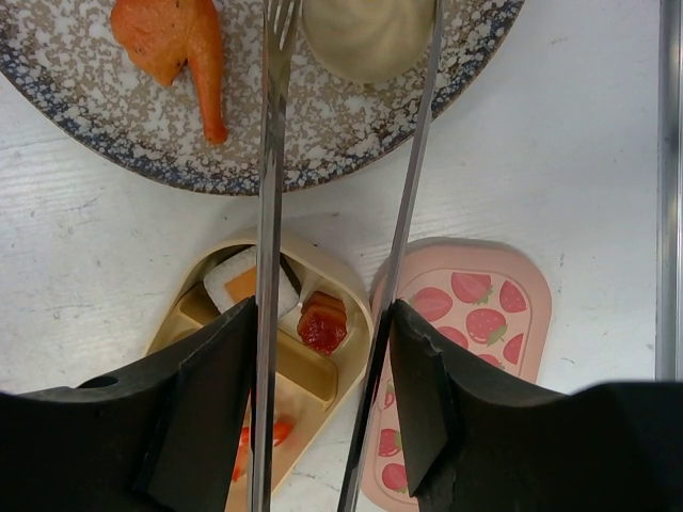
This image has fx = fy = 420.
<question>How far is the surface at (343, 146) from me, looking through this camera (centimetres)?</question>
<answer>Approximately 21 cm.</answer>
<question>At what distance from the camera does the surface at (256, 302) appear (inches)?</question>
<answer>Approximately 5 in.</answer>
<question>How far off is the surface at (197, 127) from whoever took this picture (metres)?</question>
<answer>Approximately 0.21 m.</answer>
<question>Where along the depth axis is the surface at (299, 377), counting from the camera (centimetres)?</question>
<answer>Approximately 23 cm.</answer>
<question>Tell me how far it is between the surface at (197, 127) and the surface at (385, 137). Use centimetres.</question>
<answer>Approximately 10 cm.</answer>
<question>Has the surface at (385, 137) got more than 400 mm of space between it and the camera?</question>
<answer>No.</answer>
